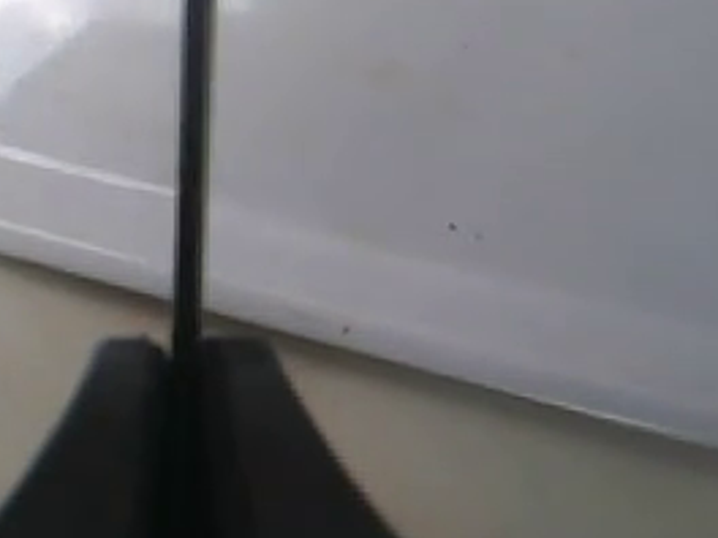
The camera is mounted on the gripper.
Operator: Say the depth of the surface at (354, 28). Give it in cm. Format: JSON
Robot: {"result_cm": 24}
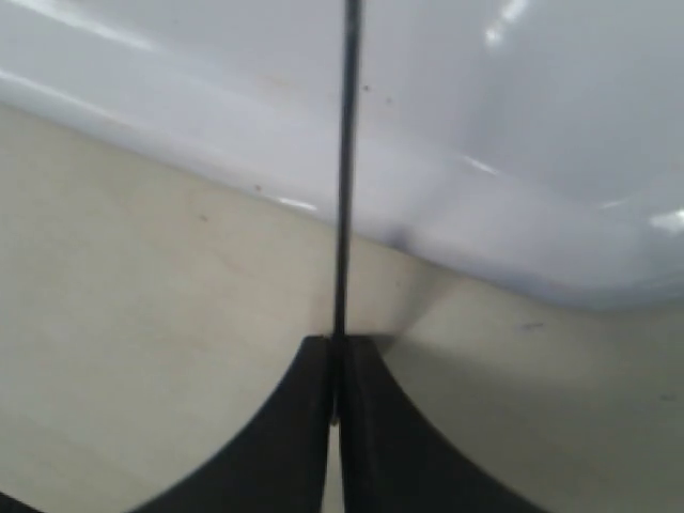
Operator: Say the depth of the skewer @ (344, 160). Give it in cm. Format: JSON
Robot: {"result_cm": 10}
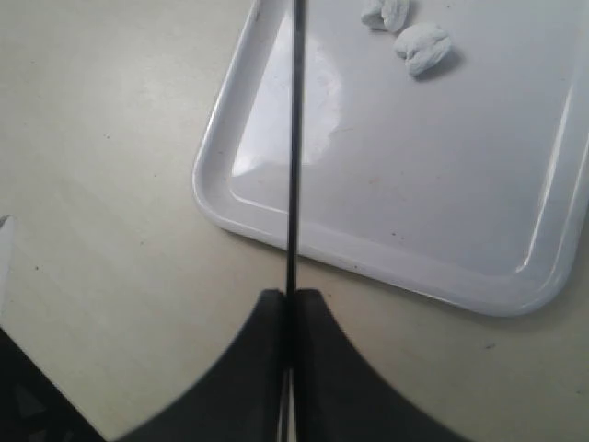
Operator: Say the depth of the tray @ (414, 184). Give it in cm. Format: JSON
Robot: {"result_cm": 23}
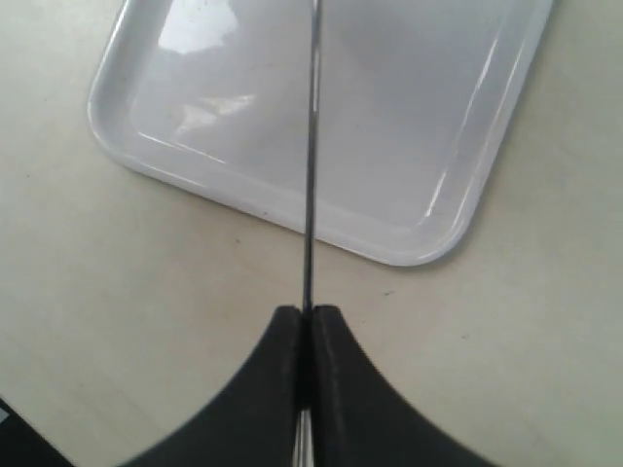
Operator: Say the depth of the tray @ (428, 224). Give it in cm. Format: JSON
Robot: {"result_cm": 22}
